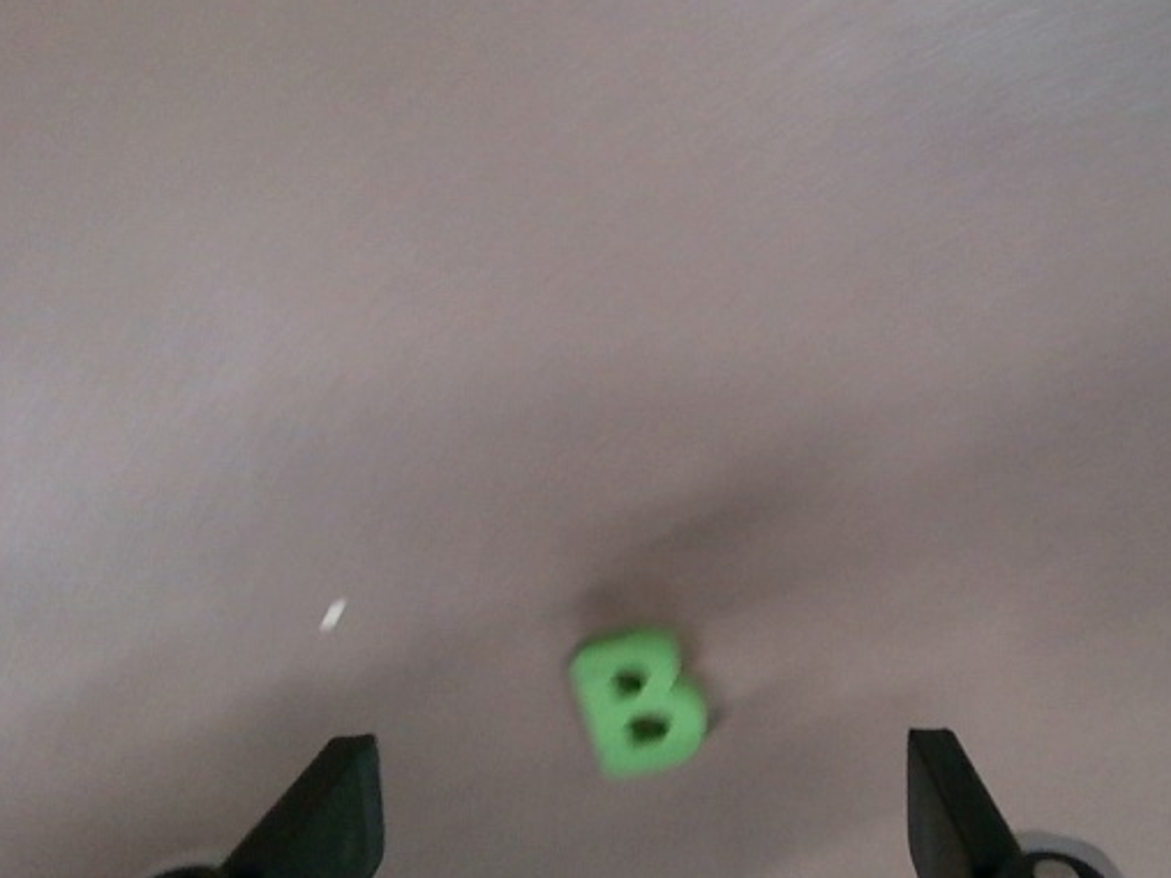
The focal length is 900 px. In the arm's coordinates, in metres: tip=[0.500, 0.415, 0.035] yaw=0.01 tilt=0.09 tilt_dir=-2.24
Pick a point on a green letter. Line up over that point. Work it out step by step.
Green letter: at (643, 712)
Going straight down, the gripper lands at: (659, 668)
Gap right in the picture: about -0.003 m
Gap up in the picture: about -0.010 m
Picture right, in the arm's axes = (cos(yaw), sin(yaw)) = (cos(0.01), sin(0.01)) = (1.000, 0.010)
Picture up, in the arm's axes = (-sin(yaw), cos(yaw)) = (-0.010, 1.000)
Move = gap right * picture right + gap up * picture up = -0.003 * (1.000, 0.010) + (-0.010) * (-0.010, 1.000) = (-0.003, -0.010) m
New position = tip + move = (0.500, 0.415) + (-0.003, -0.010) = (0.497, 0.405) m
Length of the move = sqrt((-0.003)^2 + (-0.010)^2) = 0.010 m
Already lined up (within 0.02 m)? 0.010 < 0.02, so yes
